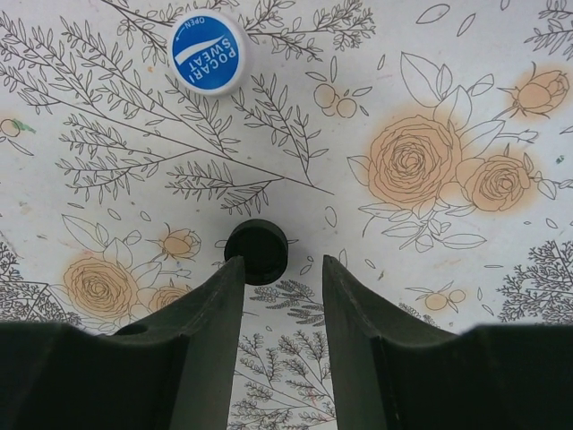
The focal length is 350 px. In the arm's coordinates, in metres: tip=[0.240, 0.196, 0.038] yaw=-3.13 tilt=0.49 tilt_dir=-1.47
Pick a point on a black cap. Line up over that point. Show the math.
Black cap: at (257, 251)
Spot straight below the gripper: (286, 245)
Error right in the image: about -0.014 m
Error up in the image: about -0.004 m
Image right, in the arm's axes = (cos(yaw), sin(yaw)) = (cos(-3.13), sin(-3.13)) = (-1.000, -0.012)
Image up, in the arm's axes = (-sin(yaw), cos(yaw)) = (0.012, -1.000)
Move = error right * image right + error up * image up = -0.014 * (-1.000, -0.012) + (-0.004) * (0.012, -1.000) = (0.014, 0.004) m
New position = tip + move = (0.240, 0.196) + (0.014, 0.004) = (0.254, 0.200) m
Length of the move = sqrt(0.014^2 + 0.004^2) = 0.015 m
Already lined up (within 0.02 m)? 0.015 < 0.02, so yes
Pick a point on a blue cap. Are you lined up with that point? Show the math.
Blue cap: at (208, 52)
Spot straight below the gripper: (286, 245)
Error right in the image: about -0.028 m
Error up in the image: about 0.082 m
Image right, in the arm's axes = (cos(yaw), sin(yaw)) = (cos(-3.13), sin(-3.13)) = (-1.000, -0.012)
Image up, in the arm's axes = (-sin(yaw), cos(yaw)) = (0.012, -1.000)
Move = error right * image right + error up * image up = -0.028 * (-1.000, -0.012) + 0.082 * (0.012, -1.000) = (0.029, -0.082) m
New position = tip + move = (0.240, 0.196) + (0.029, -0.082) = (0.269, 0.114) m
Length of the move = sqrt(0.029^2 + (-0.082)^2) = 0.087 m
Lined up (within 0.02 m)? 0.087 >= 0.02, so no
